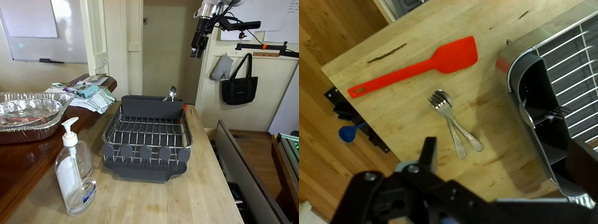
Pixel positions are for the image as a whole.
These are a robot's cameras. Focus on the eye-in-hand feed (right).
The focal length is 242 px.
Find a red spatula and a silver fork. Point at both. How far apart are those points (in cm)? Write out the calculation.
Red spatula: pixel (457, 55), depth ≈ 46.5 cm
Silver fork: pixel (442, 108), depth ≈ 50.8 cm
Gap in the image plane ≈ 10.3 cm
Depth gap = 50.8 − 46.5 = 4.3 cm
Straight-line distance = √(gap in the image plane² + depth gap²) = √(10.3² + 4.3²) = 11.2 cm
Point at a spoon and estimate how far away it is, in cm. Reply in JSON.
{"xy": [455, 139], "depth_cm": 55.6}
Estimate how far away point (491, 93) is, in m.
0.52
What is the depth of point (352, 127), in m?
1.18
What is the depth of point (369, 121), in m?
0.51
